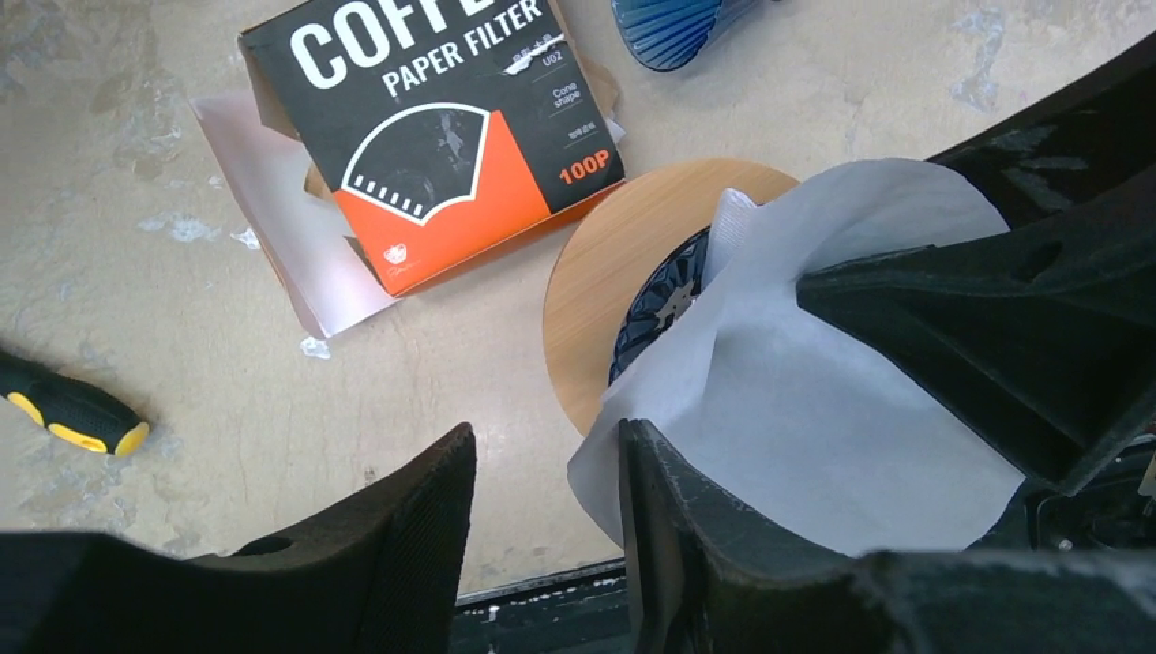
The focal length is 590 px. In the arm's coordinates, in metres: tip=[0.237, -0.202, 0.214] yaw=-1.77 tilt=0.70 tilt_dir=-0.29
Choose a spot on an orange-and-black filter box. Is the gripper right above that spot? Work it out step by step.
Orange-and-black filter box: at (431, 89)
Where the gripper would land: (549, 374)
Error right in the picture ≈ -0.052 m
Error up in the picture ≈ 0.117 m
Picture right, in the arm's axes = (cos(yaw), sin(yaw)) = (cos(-1.77), sin(-1.77)) = (-0.198, -0.980)
Picture up, in the arm's axes = (-sin(yaw), cos(yaw)) = (0.980, -0.198)
Move = error right * picture right + error up * picture up = -0.052 * (-0.198, -0.980) + 0.117 * (0.980, -0.198) = (0.125, 0.028) m
Target = tip + move = (0.237, -0.202) + (0.125, 0.028) = (0.362, -0.174) m
Length of the move = sqrt(0.125^2 + 0.028^2) = 0.128 m
Lined up (within 0.02 m)? 0.128 >= 0.02, so no
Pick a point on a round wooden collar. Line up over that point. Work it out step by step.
Round wooden collar: at (660, 207)
Where the gripper would land: (549, 374)
Error right in the picture ≈ 0.038 m
Error up in the picture ≈ 0.059 m
Picture right, in the arm's axes = (cos(yaw), sin(yaw)) = (cos(-1.77), sin(-1.77)) = (-0.198, -0.980)
Picture up, in the arm's axes = (-sin(yaw), cos(yaw)) = (0.980, -0.198)
Move = error right * picture right + error up * picture up = 0.038 * (-0.198, -0.980) + 0.059 * (0.980, -0.198) = (0.050, -0.049) m
Target = tip + move = (0.237, -0.202) + (0.050, -0.049) = (0.287, -0.251) m
Length of the move = sqrt(0.050^2 + (-0.049)^2) = 0.070 m
Lined up before moving (within 0.02 m)? 0.070 >= 0.02, so no
